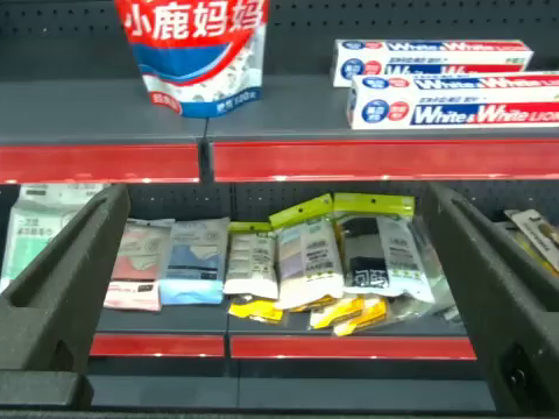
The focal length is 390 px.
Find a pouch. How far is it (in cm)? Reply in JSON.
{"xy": [192, 52], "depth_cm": 38.0}
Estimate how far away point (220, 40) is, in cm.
37.5
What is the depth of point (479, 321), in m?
0.10
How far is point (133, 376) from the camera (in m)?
1.00
